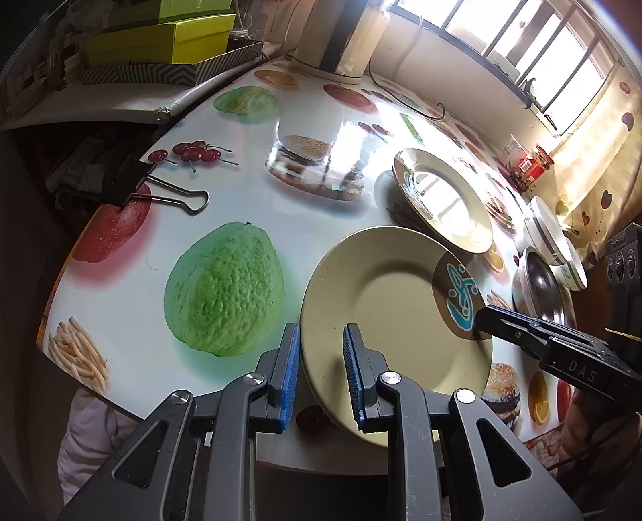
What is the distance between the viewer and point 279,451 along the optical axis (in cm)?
10.9

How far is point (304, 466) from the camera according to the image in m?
0.11

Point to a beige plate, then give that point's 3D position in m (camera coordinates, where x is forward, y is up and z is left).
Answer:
[384,304], at (0.155, -0.023, -0.042)

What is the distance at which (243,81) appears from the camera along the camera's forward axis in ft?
0.87

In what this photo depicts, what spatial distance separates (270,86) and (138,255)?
11.50 inches

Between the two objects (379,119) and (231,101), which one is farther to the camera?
(379,119)

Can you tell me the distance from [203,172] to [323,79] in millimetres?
325

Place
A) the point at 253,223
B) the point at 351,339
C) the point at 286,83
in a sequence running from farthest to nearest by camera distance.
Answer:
the point at 286,83, the point at 253,223, the point at 351,339

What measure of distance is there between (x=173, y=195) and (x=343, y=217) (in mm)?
137

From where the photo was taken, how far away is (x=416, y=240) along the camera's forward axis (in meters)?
0.17

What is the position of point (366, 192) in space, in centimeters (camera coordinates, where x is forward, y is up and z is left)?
(22.1, 7.2, -4.4)

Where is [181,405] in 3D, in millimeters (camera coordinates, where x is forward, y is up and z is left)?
(61, -44, 44)

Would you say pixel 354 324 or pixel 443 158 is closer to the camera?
pixel 354 324

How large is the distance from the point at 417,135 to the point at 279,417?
1.357 feet

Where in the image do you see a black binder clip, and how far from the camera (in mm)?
[160,192], 156 mm

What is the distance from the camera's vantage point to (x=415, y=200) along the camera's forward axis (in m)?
0.21

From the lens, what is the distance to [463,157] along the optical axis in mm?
369

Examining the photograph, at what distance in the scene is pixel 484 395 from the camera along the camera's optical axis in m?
0.16

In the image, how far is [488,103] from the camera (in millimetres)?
474
